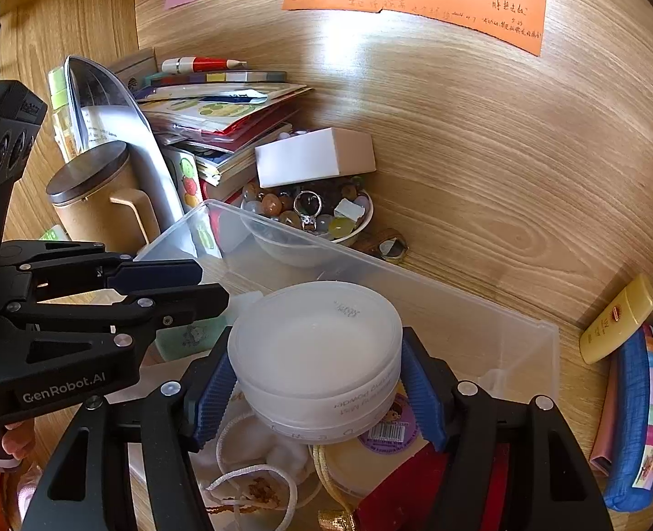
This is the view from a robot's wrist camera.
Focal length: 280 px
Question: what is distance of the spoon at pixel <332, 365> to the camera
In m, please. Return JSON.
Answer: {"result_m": null}

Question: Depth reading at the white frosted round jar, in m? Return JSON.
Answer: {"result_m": 0.085}

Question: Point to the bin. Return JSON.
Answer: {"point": [527, 348]}

